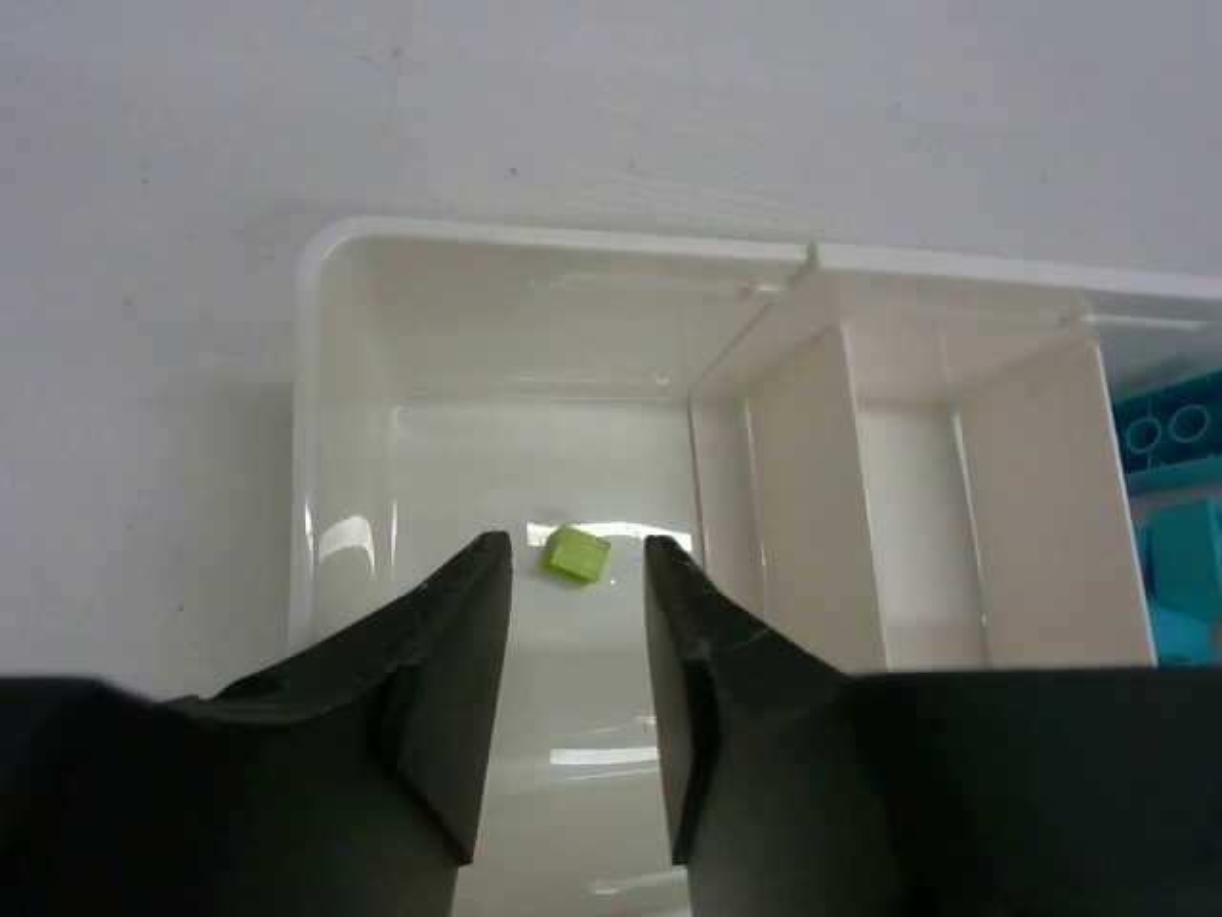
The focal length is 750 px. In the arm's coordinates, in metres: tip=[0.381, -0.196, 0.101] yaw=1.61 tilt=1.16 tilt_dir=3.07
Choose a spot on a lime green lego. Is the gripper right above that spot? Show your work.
Lime green lego: pixel (575, 553)
Going straight down, the gripper lands at: (525, 593)
Error right in the picture ≈ 0.012 m
Error up in the picture ≈ 0.012 m
Picture right, in the arm's axes = (cos(yaw), sin(yaw)) = (cos(1.61), sin(1.61)) = (-0.039, 0.999)
Picture up, in the arm's axes = (-sin(yaw), cos(yaw)) = (-0.999, -0.039)
Move = error right · picture right + error up · picture up = 0.012 · (-0.039, 0.999) + 0.012 · (-0.999, -0.039) = (-0.012, 0.012) m
Target = tip + move = (0.381, -0.196) + (-0.012, 0.012) = (0.369, -0.184) m
Distance to move = √((-0.012)² + 0.012²) = 0.017 m
Lined up (within 0.02 m)? 0.017 < 0.02, so yes
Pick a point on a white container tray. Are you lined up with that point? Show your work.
White container tray: pixel (936, 390)
Going straight down, the gripper lands at: (525, 593)
Error right in the picture ≈ 0.142 m
Error up in the picture ≈ 0.072 m
Picture right, in the arm's axes = (cos(yaw), sin(yaw)) = (cos(1.61), sin(1.61)) = (-0.039, 0.999)
Picture up, in the arm's axes = (-sin(yaw), cos(yaw)) = (-0.999, -0.039)
Move = error right · picture right + error up · picture up = 0.142 · (-0.039, 0.999) + 0.072 · (-0.999, -0.039) = (-0.077, 0.139) m
Target = tip + move = (0.381, -0.196) + (-0.077, 0.139) = (0.304, -0.057) m
Distance to move = √((-0.077)² + 0.139²) = 0.159 m
Lined up (within 0.02 m)? 0.159 ≥ 0.02, so no
